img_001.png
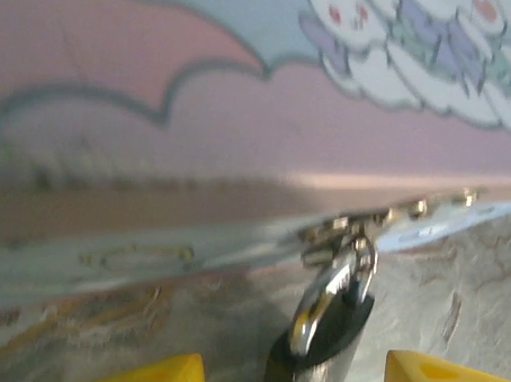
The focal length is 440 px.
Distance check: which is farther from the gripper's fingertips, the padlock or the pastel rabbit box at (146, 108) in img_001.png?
The pastel rabbit box
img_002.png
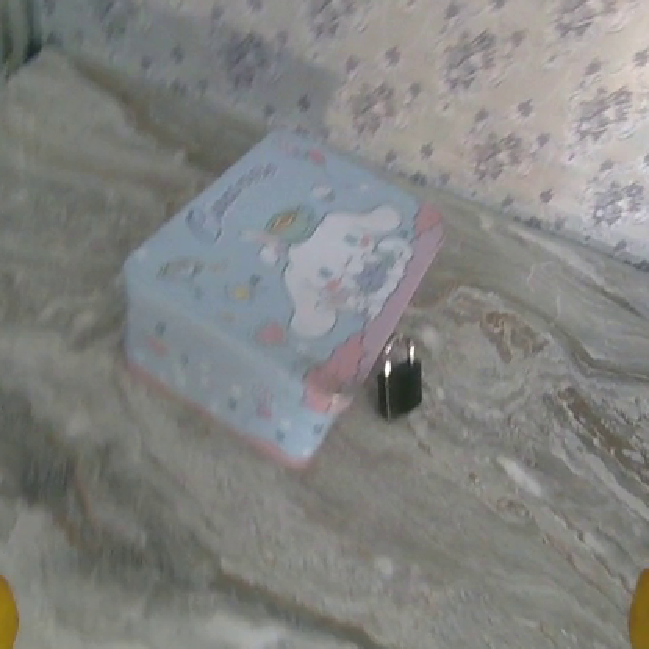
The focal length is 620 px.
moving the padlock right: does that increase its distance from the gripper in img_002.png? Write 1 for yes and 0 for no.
1
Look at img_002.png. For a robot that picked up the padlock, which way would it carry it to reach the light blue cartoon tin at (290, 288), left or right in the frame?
Left
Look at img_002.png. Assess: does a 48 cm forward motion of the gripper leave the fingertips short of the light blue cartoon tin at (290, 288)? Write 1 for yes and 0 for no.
0
